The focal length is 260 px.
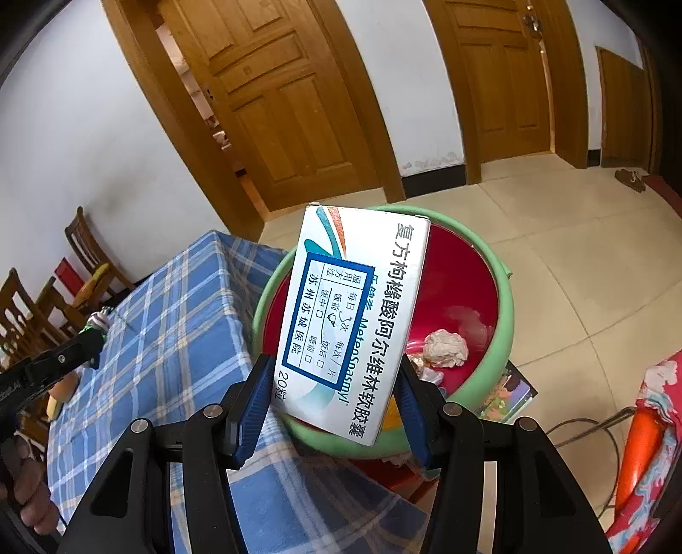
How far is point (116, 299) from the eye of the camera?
1.646 m

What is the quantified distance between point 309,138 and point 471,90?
3.178ft

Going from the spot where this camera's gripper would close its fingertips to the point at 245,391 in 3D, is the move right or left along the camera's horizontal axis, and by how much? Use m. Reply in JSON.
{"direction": "left", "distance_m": 0.033}

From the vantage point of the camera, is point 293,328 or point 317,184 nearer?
point 293,328

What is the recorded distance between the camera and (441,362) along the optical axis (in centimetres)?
36.1

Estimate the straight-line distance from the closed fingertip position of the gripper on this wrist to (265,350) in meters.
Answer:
0.146

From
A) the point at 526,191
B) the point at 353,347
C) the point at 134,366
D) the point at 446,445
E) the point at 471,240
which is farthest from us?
the point at 526,191

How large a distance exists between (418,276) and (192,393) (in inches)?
7.95

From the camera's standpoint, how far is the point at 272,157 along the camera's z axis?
1408 mm

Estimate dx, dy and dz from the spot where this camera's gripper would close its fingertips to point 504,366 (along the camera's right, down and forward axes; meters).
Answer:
(0.106, 0.011, 0.008)

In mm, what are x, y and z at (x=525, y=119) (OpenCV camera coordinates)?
(1189, -1074, 1049)

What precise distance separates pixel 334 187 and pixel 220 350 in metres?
1.443

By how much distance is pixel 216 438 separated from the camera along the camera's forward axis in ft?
0.213

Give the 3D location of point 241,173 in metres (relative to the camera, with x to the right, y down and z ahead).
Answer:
(-0.647, -0.819, 1.621)

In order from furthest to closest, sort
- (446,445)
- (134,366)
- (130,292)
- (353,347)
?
(130,292)
(134,366)
(353,347)
(446,445)

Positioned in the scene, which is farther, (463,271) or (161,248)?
(161,248)

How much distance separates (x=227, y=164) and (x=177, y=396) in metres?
1.474

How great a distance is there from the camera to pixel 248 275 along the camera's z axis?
45.0 centimetres

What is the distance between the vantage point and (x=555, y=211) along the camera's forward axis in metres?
0.858

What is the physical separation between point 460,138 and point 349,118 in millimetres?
564

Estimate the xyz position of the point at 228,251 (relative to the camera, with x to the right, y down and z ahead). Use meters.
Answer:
(-0.187, -0.071, 0.432)

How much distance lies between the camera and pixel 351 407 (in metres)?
0.092

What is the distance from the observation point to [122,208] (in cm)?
120.4

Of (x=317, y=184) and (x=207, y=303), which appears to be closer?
(x=207, y=303)

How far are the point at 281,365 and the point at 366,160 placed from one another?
1.442m

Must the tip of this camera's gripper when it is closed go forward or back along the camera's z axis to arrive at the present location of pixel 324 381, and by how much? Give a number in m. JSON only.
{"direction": "back", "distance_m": 0.034}

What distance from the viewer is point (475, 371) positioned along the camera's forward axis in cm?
13.5
